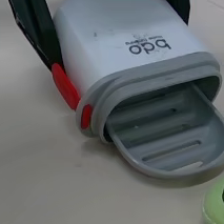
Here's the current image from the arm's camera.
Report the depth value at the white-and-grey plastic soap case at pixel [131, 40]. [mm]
202 mm
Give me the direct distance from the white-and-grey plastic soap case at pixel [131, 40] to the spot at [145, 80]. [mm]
24 mm
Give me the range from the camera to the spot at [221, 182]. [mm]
171 mm
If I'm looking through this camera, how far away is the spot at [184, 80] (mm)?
193 mm
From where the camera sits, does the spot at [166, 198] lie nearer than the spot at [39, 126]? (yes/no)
yes
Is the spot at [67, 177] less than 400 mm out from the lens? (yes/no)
yes
